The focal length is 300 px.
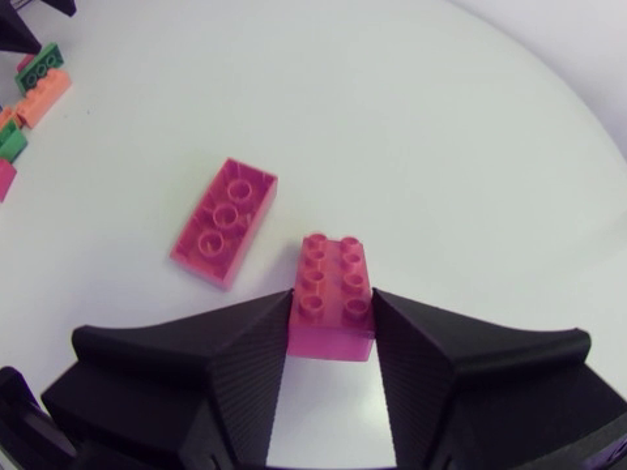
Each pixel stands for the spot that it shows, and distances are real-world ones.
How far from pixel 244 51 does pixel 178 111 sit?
0.093 metres

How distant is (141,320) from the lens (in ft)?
0.451

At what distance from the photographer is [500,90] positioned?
0.278 meters

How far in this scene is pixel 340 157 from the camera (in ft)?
0.642

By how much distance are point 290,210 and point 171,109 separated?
4.98 inches

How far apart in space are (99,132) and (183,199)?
0.348 ft

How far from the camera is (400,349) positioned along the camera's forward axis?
0.235ft

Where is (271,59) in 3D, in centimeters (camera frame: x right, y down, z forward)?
(-4.1, -15.5, 23.0)

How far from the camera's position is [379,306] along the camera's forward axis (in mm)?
95

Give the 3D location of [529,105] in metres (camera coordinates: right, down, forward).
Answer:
(0.277, -0.166, 0.282)

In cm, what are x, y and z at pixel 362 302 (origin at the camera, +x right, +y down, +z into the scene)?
(1.8, 2.5, 10.6)

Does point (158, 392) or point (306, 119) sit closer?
point (158, 392)

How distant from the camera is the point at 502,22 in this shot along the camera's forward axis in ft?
1.275

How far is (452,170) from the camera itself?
0.680 feet

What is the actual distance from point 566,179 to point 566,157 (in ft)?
0.150

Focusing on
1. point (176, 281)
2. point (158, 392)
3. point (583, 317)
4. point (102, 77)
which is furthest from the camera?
point (102, 77)

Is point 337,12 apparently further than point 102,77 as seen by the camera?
Yes

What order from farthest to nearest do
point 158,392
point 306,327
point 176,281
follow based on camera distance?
point 176,281, point 306,327, point 158,392

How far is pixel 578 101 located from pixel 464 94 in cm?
37.2

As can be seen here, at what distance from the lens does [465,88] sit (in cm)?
26.1

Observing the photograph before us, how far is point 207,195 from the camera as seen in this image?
14.6cm

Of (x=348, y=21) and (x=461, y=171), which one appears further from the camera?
(x=348, y=21)

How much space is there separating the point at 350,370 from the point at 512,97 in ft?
1.172
